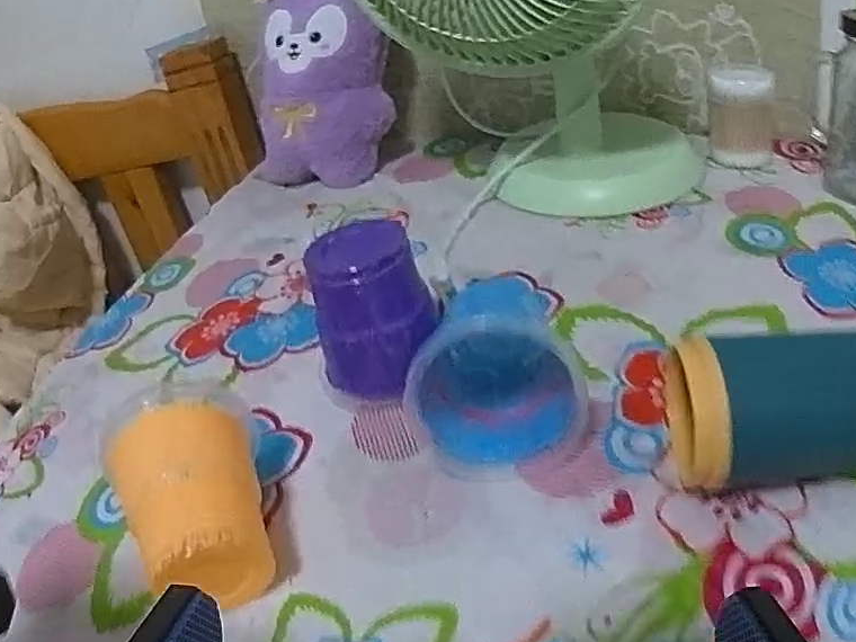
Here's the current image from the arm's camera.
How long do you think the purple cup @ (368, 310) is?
9.7 centimetres.

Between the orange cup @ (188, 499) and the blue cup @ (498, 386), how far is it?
16.4 centimetres.

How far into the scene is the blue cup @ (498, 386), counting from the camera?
35.2 centimetres.

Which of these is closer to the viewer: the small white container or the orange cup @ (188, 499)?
The orange cup.

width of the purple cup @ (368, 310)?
6.0 centimetres.

